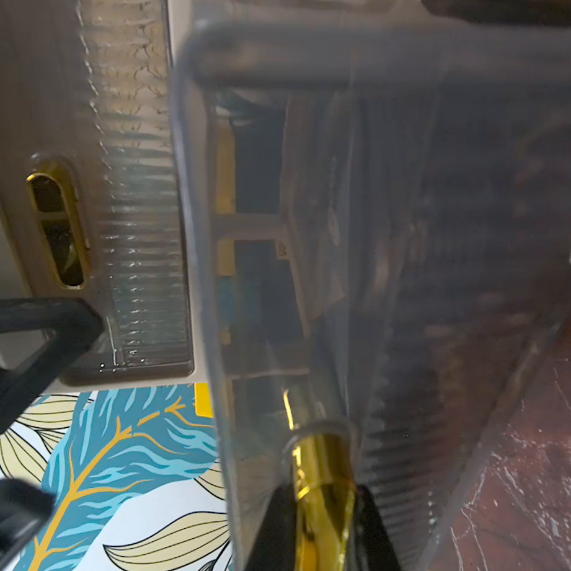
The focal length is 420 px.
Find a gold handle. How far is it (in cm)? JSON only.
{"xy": [318, 547], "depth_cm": 8.5}
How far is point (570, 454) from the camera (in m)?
0.186
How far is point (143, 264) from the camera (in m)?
0.178
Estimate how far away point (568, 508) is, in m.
0.187
